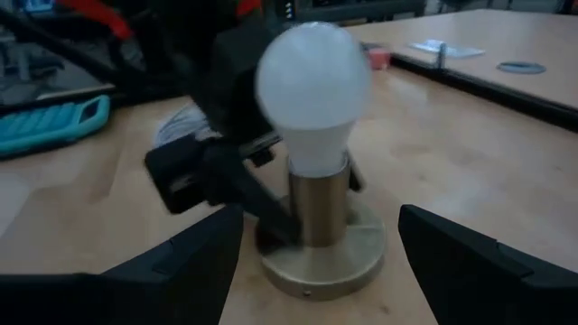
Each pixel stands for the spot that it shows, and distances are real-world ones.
Point x=373, y=236 from point x=173, y=210, distance?
=> About 14.3 centimetres, straight-line.
Point x=271, y=173 from point x=476, y=160, distance?
=> About 21.6 centimetres, straight-line.
Point x=328, y=177 from point x=547, y=243, distance?
=> About 17.6 centimetres, straight-line.
Tell me the distance from the viewpoint to point x=373, y=236.
=> Estimated at 21.5 centimetres.
Quick sanity check: point x=328, y=177 more than 8 centimetres out from the camera?
=> yes
How far does the camera sit from point x=329, y=208?
=> It's 19.2 centimetres away.
